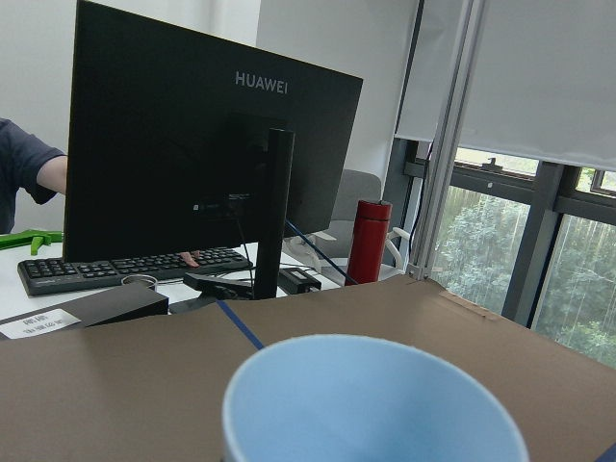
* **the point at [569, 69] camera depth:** 5.9 ft
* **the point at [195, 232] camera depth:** 2.3 ft
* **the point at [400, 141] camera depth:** 8.1 ft
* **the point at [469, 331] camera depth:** 2.0 ft
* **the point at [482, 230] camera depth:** 7.4 ft
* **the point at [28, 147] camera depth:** 3.3 ft
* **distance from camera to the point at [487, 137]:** 6.7 ft
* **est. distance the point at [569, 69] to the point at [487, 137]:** 1.4 ft
